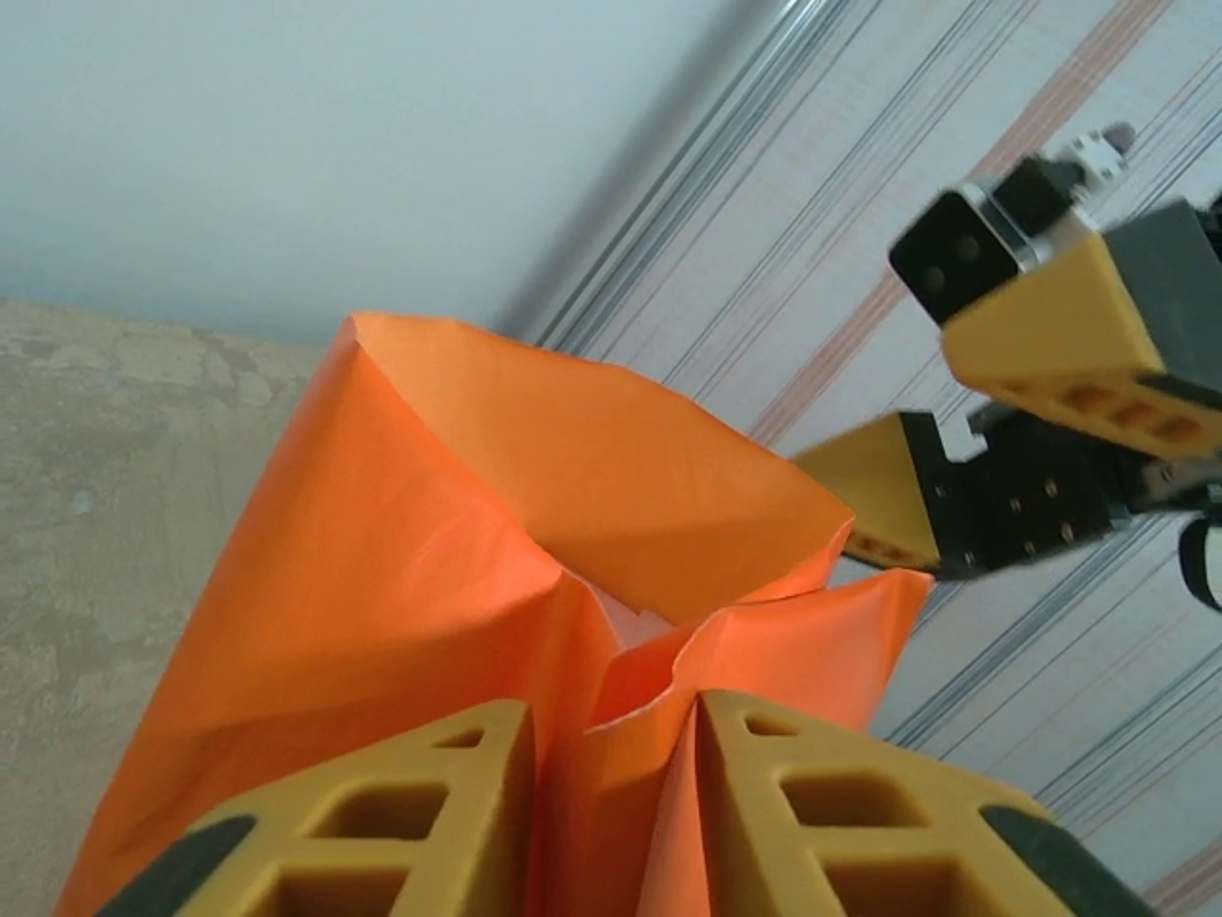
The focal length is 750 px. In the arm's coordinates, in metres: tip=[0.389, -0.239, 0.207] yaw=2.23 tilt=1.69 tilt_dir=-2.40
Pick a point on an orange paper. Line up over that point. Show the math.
Orange paper: pixel (472, 602)
Where the gripper would land: (609, 725)
Error right in the picture ≈ -0.021 m
Error up in the picture ≈ 0.017 m
Picture right, in the arm's axes = (cos(yaw), sin(yaw)) = (cos(2.23), sin(2.23)) = (-0.612, 0.790)
Picture up, in the arm's axes = (-sin(yaw), cos(yaw)) = (-0.790, -0.612)
Move = error right · picture right + error up · picture up = -0.021 · (-0.612, 0.790) + 0.017 · (-0.790, -0.612) = (-0.001, -0.027) m
New position = tip + move = (0.389, -0.239) + (-0.001, -0.027) = (0.388, -0.266) m
Length of the move = √((-0.001)² + (-0.027)²) = 0.027 m
Lined up already (within 0.02 m)? 0.027 ≥ 0.02, so no
